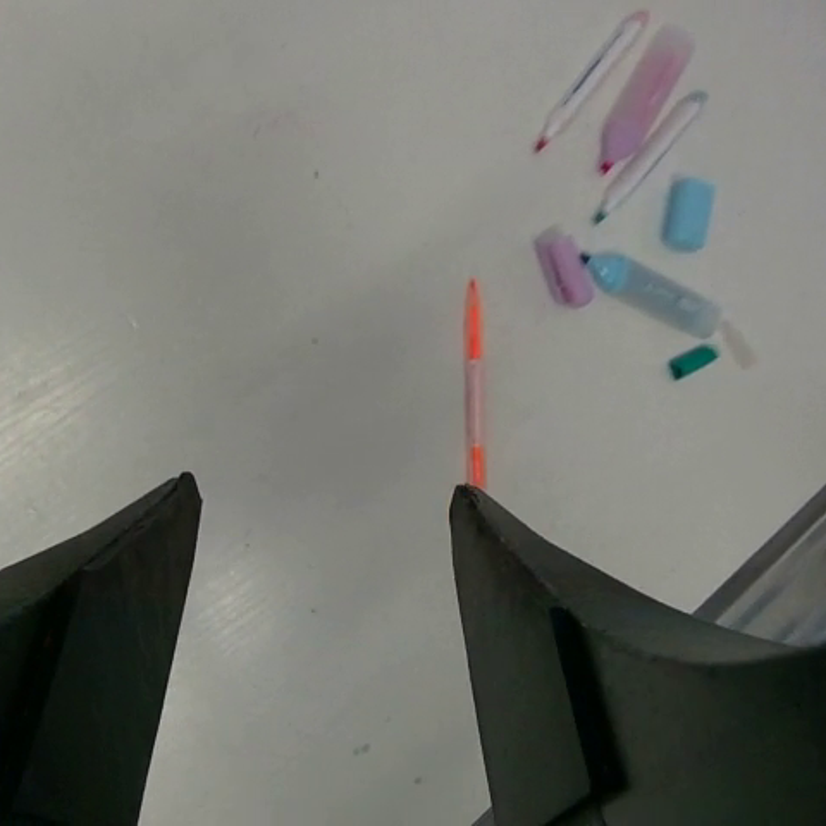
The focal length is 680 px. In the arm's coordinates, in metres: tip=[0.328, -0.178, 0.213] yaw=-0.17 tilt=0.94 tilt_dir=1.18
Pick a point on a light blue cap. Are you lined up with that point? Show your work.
Light blue cap: pixel (690, 193)
Going straight down, the gripper lands at: (227, 460)
Gap right in the image ~ 0.275 m
Gap up in the image ~ 0.163 m
Image right, in the arm's axes = (cos(yaw), sin(yaw)) = (cos(-0.17), sin(-0.17)) = (0.986, -0.169)
Image up, in the arm's axes = (-sin(yaw), cos(yaw)) = (0.169, 0.986)
Move = gap right * image right + gap up * image up = 0.275 * (0.986, -0.169) + 0.163 * (0.169, 0.986) = (0.299, 0.114) m
Target = tip + move = (0.328, -0.178) + (0.299, 0.114) = (0.627, -0.064) m
Distance to move = sqrt(0.299**2 + 0.114**2) = 0.320 m
Lined up (within 0.02 m)? 0.320 >= 0.02, so no
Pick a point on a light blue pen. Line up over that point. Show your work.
Light blue pen: pixel (622, 276)
Going straight down, the gripper lands at: (227, 460)
Gap right in the image ~ 0.228 m
Gap up in the image ~ 0.109 m
Image right, in the arm's axes = (cos(yaw), sin(yaw)) = (cos(-0.17), sin(-0.17)) = (0.986, -0.169)
Image up, in the arm's axes = (-sin(yaw), cos(yaw)) = (0.169, 0.986)
Move = gap right * image right + gap up * image up = 0.228 * (0.986, -0.169) + 0.109 * (0.169, 0.986) = (0.243, 0.069) m
Target = tip + move = (0.328, -0.178) + (0.243, 0.069) = (0.571, -0.109) m
Distance to move = sqrt(0.243**2 + 0.069**2) = 0.253 m
Already lined up (within 0.02 m)? 0.253 >= 0.02, so no
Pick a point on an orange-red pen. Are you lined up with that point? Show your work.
Orange-red pen: pixel (474, 310)
Going straight down, the gripper lands at: (227, 460)
Gap right in the image ~ 0.136 m
Gap up in the image ~ 0.084 m
Image right, in the arm's axes = (cos(yaw), sin(yaw)) = (cos(-0.17), sin(-0.17)) = (0.986, -0.169)
Image up, in the arm's axes = (-sin(yaw), cos(yaw)) = (0.169, 0.986)
Move = gap right * image right + gap up * image up = 0.136 * (0.986, -0.169) + 0.084 * (0.169, 0.986) = (0.148, 0.060) m
Target = tip + move = (0.328, -0.178) + (0.148, 0.060) = (0.476, -0.118) m
Distance to move = sqrt(0.148**2 + 0.060**2) = 0.160 m
Lined up (within 0.02 m)? 0.160 >= 0.02, so no
